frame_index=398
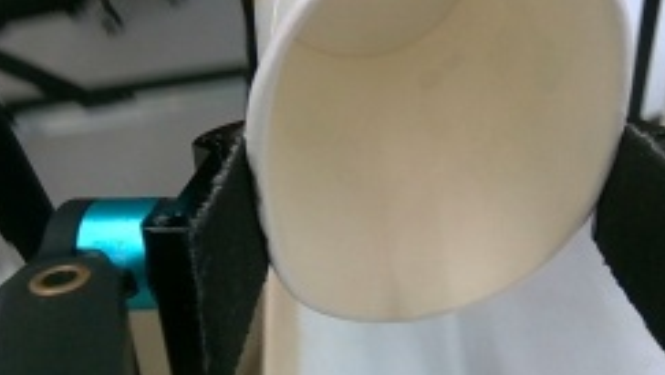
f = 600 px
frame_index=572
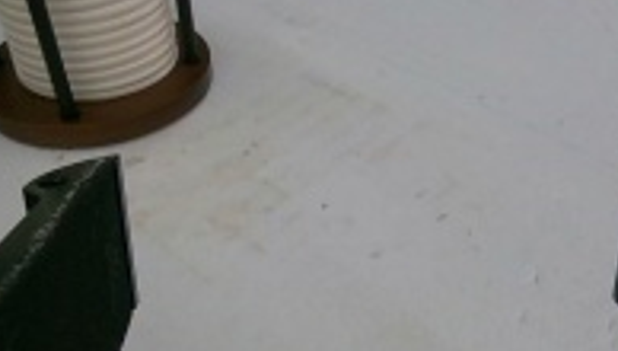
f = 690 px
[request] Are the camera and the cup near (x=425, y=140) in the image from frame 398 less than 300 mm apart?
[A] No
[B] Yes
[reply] B
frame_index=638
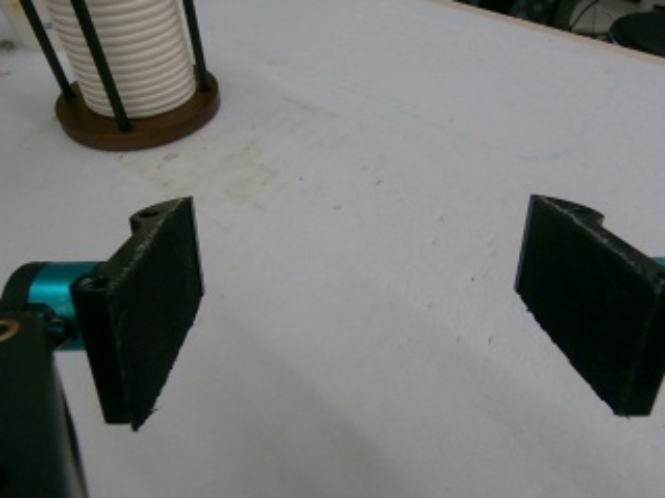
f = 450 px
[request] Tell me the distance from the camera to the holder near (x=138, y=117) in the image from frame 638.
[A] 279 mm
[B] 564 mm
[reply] A
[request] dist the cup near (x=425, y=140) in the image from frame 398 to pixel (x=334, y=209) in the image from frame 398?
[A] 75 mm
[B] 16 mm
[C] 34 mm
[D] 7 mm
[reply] C
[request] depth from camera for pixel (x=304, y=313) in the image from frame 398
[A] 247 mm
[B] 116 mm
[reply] A
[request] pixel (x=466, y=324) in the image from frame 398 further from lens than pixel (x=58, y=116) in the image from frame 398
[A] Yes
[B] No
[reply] B
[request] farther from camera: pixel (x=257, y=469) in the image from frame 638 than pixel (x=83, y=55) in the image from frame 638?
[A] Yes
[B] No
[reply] B
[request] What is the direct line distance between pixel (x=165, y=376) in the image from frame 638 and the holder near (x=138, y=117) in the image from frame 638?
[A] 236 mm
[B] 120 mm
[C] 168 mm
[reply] A
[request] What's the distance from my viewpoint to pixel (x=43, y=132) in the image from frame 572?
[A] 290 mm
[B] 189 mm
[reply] A
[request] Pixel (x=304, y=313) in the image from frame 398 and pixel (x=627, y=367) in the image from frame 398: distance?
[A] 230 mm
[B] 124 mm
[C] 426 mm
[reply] B
